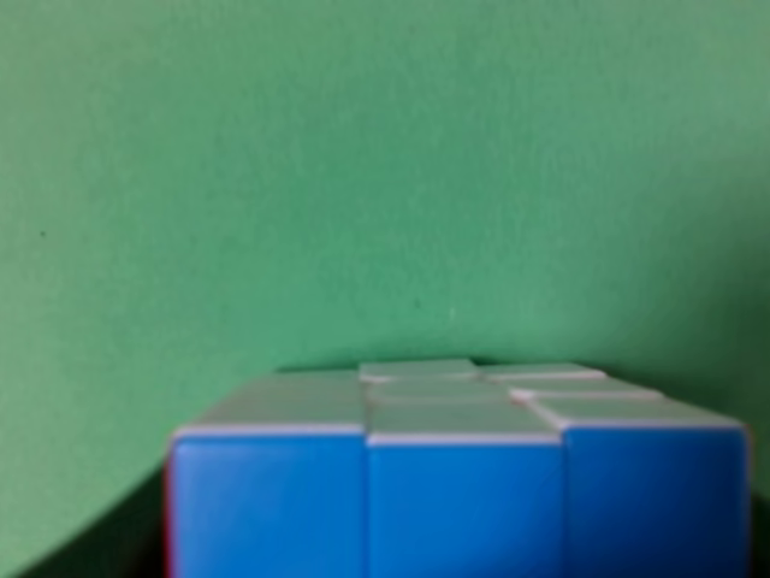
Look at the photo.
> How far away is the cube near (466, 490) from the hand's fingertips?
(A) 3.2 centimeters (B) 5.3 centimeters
(B) 5.3 centimeters
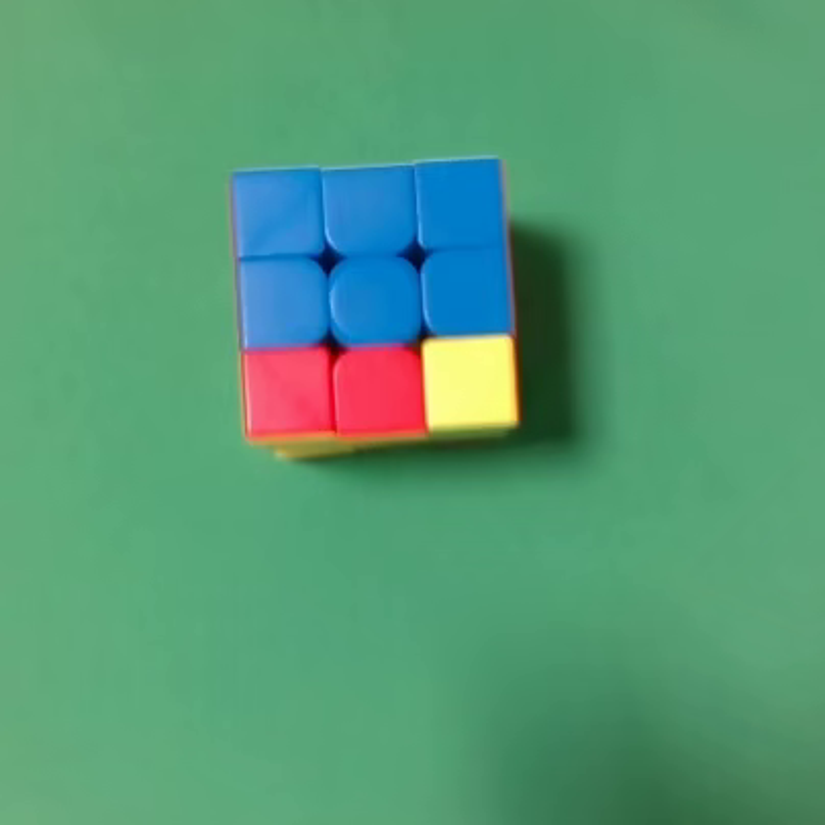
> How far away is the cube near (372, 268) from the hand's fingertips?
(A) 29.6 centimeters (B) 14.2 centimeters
(B) 14.2 centimeters
